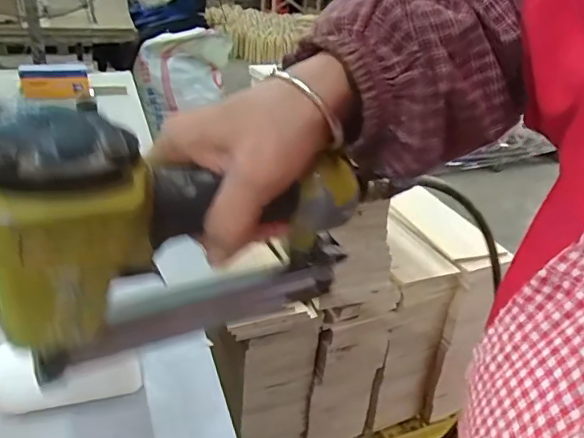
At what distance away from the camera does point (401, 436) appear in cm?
81.1

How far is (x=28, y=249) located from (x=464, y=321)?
65.8cm

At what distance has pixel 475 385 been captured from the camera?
0.566ft

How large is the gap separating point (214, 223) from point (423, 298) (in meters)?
0.535

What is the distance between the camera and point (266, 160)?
0.742 feet

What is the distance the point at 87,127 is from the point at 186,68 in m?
1.928

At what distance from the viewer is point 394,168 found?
292 millimetres

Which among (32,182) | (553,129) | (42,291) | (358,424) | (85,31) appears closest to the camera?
(32,182)

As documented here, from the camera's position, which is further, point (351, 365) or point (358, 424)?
point (358, 424)

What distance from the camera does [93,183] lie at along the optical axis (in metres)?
0.181

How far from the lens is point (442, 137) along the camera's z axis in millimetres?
285

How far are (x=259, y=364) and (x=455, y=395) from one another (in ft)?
1.236

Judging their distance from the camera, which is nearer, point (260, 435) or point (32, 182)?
point (32, 182)

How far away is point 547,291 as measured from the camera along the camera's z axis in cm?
15.6

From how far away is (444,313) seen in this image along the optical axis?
2.380ft

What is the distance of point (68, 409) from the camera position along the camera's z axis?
35.4 centimetres

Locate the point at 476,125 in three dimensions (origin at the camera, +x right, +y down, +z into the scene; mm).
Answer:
(114, -58, 304)

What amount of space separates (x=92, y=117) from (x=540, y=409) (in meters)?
0.191

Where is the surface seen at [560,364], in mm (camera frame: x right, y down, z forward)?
(75, 41, 139)

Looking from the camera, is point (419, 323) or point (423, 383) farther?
point (423, 383)

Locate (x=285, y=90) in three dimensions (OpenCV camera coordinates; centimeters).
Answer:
(-0.3, -6.3, 24.2)

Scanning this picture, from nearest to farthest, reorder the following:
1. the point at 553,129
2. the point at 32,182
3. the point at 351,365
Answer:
the point at 32,182
the point at 553,129
the point at 351,365

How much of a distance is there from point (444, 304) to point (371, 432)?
254 mm
